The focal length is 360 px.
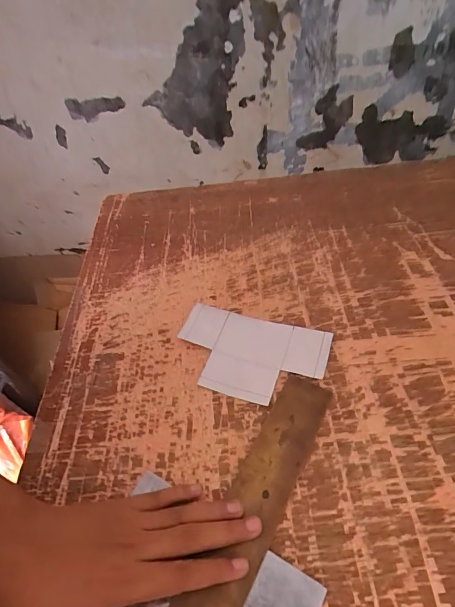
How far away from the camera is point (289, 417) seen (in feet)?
1.172

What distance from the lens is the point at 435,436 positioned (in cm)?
33.7

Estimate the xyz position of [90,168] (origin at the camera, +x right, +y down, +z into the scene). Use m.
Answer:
(-0.391, -0.384, 1.037)

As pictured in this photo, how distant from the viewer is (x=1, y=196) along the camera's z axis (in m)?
1.104

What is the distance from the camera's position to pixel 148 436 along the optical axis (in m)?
0.360

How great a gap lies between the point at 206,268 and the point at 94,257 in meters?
0.177

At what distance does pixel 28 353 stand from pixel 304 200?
1.195 meters

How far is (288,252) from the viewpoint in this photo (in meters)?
0.522

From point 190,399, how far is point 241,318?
0.392 ft

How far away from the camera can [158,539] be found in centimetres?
27.7

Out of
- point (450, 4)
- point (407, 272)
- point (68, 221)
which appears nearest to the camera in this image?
point (407, 272)

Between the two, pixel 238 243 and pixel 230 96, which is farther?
pixel 230 96

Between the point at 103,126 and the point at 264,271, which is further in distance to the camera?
the point at 103,126

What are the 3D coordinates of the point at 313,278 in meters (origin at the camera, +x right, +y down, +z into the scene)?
(0.114, -0.033, 0.482)

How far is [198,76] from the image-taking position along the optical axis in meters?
0.930

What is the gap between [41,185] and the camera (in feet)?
3.507

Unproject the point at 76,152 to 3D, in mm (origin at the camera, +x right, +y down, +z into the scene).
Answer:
(-413, -413, 996)

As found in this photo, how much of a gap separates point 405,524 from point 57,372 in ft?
1.237

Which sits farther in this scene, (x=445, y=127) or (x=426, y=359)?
(x=445, y=127)

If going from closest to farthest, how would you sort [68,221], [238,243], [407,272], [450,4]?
[407,272] < [238,243] < [450,4] < [68,221]

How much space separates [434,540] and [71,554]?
274 mm

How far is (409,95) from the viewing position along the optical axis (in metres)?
0.931

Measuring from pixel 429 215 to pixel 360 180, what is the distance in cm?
14.5
